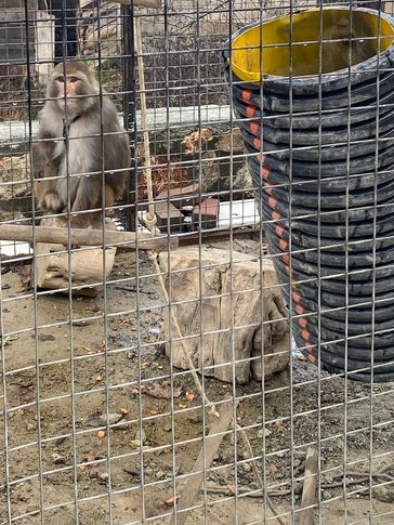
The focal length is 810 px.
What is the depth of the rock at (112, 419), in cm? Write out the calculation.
Endpoints: (99, 419), (123, 417)
Physical span ≈ 11.8 cm
Span in the image = √((123 - 99)² + (419 - 417)²) = 24 px
Depth = focal length · physical span / span in the image = 810 · 11.8 / 24 = 398.2 cm
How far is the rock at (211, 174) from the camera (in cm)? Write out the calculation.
Endpoints: (210, 150), (208, 192)
Physical span ≈ 34.7 cm
Span in the image = √((210 - 208)² + (192 - 150)²) = 42 px
Depth = focal length · physical span / span in the image = 810 · 34.7 / 42 = 669.2 cm
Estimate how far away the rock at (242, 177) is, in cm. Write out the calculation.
Endpoints: (245, 162), (244, 191)
Physical span ≈ 23.8 cm
Span in the image = √((245 - 244)² + (191 - 162)²) = 29 px
Depth = focal length · physical span / span in the image = 810 · 23.8 / 29 = 664.8 cm
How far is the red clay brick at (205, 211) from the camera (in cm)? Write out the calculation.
Endpoints: (205, 198), (205, 229)
Physical span ≈ 22.2 cm
Span in the image = 229 - 198 = 31 px
Depth = focal length · physical span / span in the image = 810 · 22.2 / 31 = 580.1 cm
